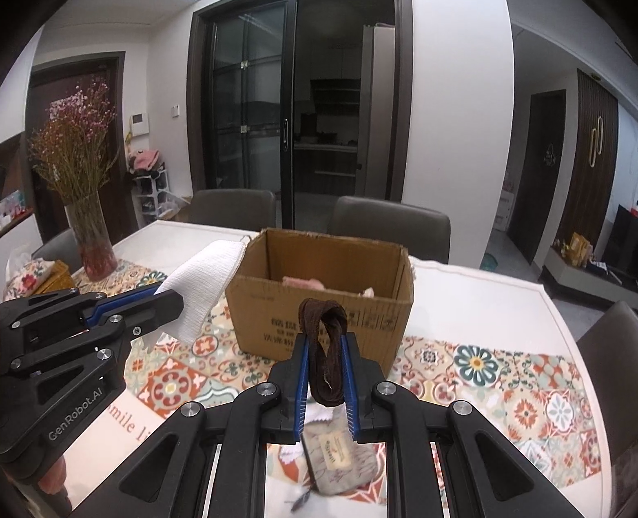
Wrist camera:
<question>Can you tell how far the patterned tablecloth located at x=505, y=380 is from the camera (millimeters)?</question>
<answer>298 millimeters</answer>
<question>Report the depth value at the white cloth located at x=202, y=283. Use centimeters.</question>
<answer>14.2 centimeters</answer>
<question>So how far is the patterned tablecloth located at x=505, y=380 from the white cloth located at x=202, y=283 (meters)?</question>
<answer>0.454 meters</answer>
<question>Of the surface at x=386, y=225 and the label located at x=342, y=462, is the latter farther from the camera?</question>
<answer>no</answer>
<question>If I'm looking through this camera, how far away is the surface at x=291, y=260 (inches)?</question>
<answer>17.0 inches</answer>
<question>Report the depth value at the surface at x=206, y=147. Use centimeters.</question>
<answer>170.3 centimeters</answer>
